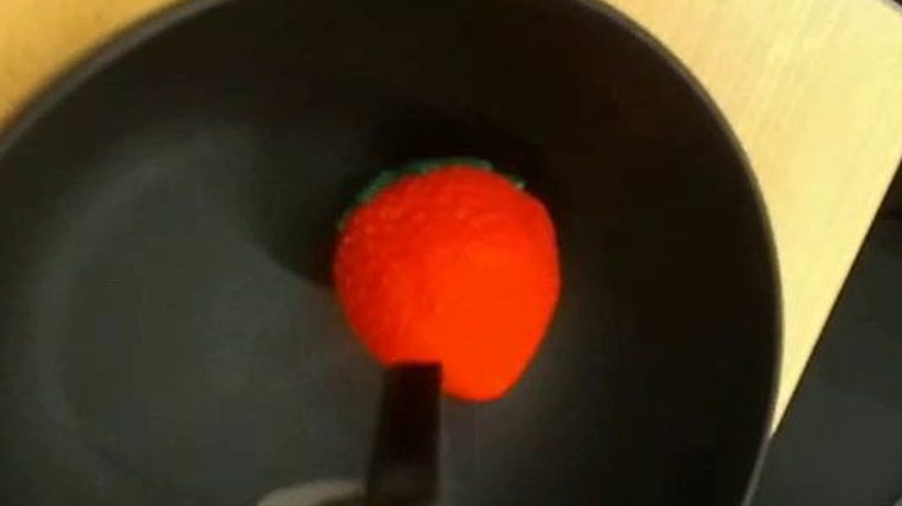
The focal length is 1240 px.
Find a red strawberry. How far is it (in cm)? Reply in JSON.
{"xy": [453, 277], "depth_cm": 22.9}
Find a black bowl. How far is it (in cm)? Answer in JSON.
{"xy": [157, 201], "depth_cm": 23.8}
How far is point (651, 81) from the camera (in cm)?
22.4
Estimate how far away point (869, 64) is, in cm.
32.3
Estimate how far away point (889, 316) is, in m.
1.438
